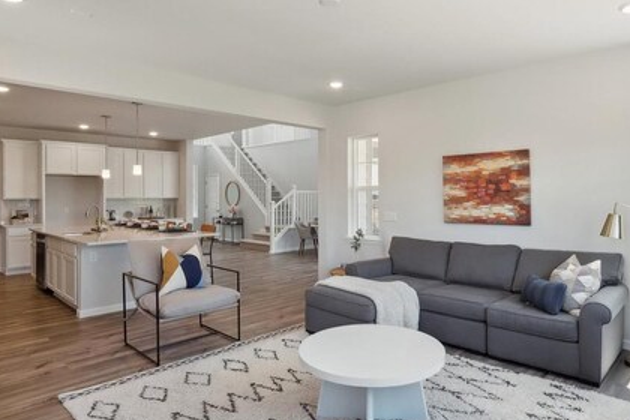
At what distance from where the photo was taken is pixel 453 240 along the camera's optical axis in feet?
15.8

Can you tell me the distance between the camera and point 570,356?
119 inches

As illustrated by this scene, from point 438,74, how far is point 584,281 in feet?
8.24

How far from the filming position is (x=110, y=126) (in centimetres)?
787

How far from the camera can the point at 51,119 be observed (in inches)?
284

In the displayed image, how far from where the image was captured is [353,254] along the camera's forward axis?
600 cm

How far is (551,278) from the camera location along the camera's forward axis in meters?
3.54

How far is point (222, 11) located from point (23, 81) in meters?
1.91

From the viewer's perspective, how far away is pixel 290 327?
4507mm

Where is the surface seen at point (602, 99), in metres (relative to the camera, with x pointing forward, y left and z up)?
(3.68, -2.61, 1.00)

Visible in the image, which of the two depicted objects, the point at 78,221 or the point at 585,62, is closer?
the point at 585,62

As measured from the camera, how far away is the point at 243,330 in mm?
4457

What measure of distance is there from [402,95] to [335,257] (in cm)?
244

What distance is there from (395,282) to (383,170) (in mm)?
1996

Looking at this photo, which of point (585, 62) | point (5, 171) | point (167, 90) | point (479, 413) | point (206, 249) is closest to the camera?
point (479, 413)

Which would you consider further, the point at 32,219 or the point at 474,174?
the point at 32,219

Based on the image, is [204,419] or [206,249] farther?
[206,249]

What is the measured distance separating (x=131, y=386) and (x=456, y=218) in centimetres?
349

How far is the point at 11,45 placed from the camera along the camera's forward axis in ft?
11.9

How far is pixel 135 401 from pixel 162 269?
1360 millimetres

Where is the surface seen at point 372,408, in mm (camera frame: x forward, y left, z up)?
(2417, -333, -1105)

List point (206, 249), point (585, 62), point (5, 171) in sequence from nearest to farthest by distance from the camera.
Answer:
point (585, 62), point (5, 171), point (206, 249)

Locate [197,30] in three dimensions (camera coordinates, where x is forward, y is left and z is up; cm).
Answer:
(341, 91, 141)
